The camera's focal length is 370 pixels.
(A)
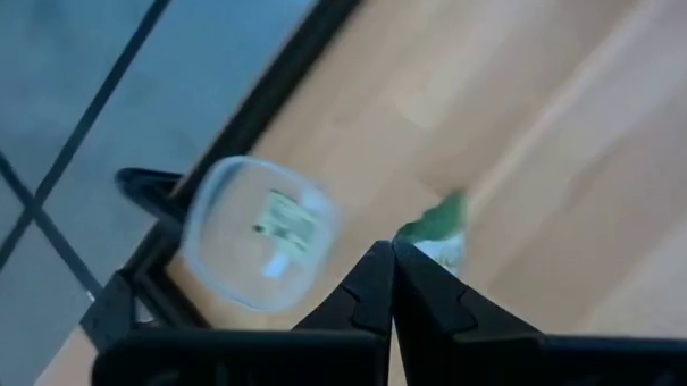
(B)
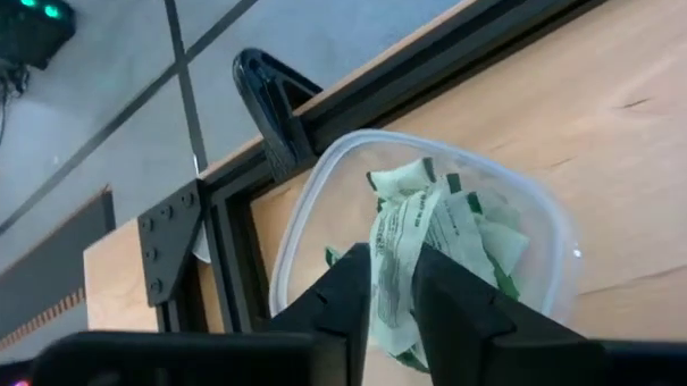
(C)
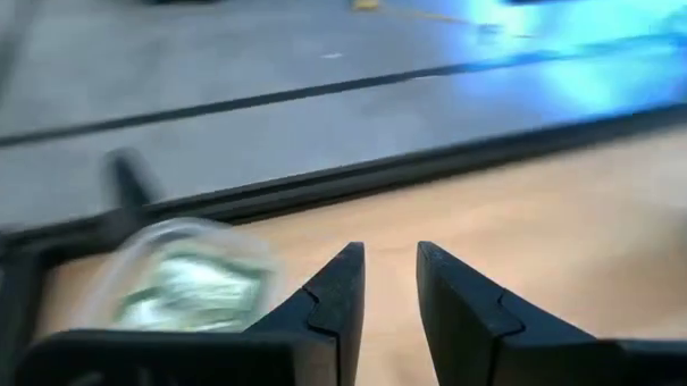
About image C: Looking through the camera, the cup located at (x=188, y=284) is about 17.2 cm away.
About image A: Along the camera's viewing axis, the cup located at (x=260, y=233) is 27.6 cm out.
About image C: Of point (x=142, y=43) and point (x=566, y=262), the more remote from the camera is point (x=142, y=43).
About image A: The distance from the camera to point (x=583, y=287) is 20.9 cm.
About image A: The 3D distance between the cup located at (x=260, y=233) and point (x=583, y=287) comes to 21.3 cm.
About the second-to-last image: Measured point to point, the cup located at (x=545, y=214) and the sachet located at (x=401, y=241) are 6.8 cm apart.
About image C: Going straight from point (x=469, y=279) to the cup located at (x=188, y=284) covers 13.9 cm.
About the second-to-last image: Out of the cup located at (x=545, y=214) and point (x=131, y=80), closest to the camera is the cup located at (x=545, y=214).
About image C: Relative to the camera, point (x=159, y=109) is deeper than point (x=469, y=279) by 123.5 cm.
